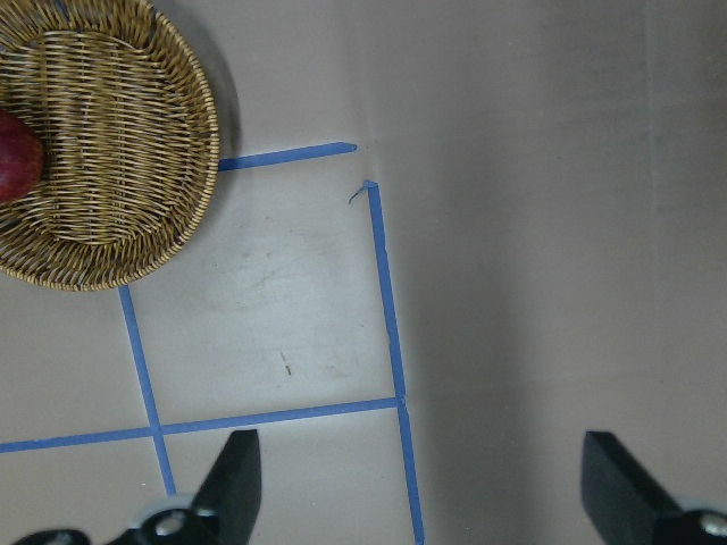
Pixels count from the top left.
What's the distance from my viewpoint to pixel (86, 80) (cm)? 44.2
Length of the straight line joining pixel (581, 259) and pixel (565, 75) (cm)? 15.7
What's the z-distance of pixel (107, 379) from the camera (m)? 0.498
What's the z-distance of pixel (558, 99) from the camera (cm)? 44.1
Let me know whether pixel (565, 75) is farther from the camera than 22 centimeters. yes
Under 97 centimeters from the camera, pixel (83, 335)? yes
